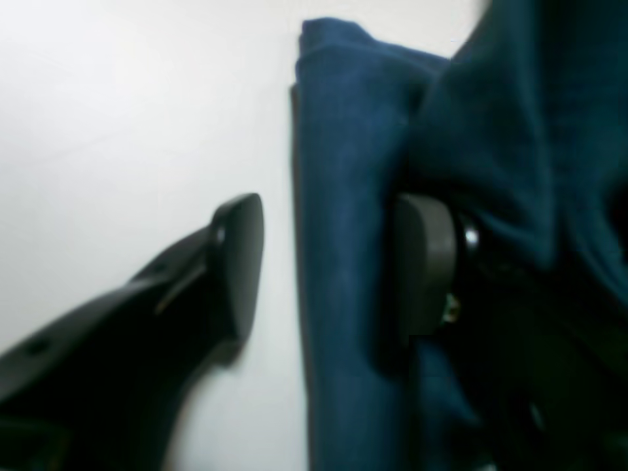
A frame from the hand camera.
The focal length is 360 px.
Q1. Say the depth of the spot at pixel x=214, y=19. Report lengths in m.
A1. approx. 0.124 meters

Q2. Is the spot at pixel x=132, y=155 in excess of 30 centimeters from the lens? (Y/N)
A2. N

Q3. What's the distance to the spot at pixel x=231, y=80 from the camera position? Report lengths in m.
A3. approx. 0.123 meters

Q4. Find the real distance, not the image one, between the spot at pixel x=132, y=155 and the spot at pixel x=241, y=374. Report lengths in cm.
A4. approx. 7.5 centimeters

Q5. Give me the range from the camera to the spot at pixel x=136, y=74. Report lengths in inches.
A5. approx. 4.3 inches

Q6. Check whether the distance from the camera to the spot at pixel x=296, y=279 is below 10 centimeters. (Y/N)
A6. N

